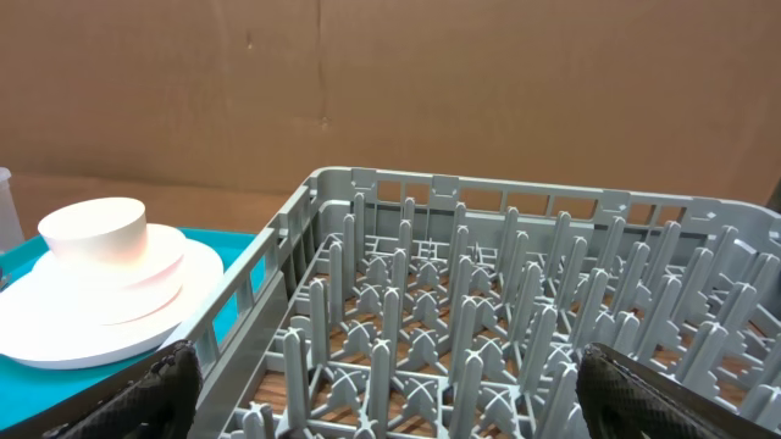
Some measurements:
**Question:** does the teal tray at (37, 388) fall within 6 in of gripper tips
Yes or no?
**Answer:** no

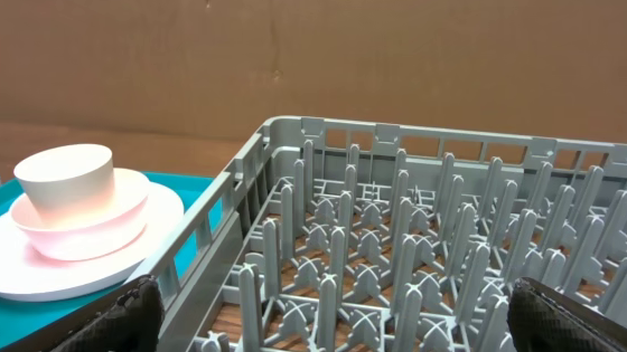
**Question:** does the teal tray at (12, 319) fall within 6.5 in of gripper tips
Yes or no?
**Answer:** no

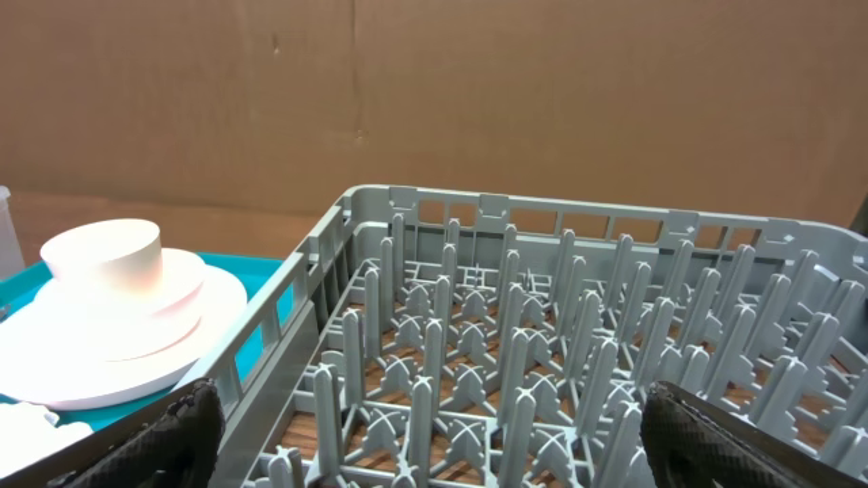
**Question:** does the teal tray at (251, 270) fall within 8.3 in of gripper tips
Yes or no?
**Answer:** no

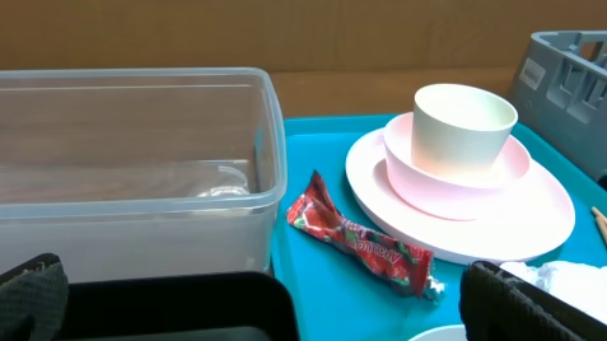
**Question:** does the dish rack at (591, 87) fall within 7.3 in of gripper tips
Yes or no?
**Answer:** no

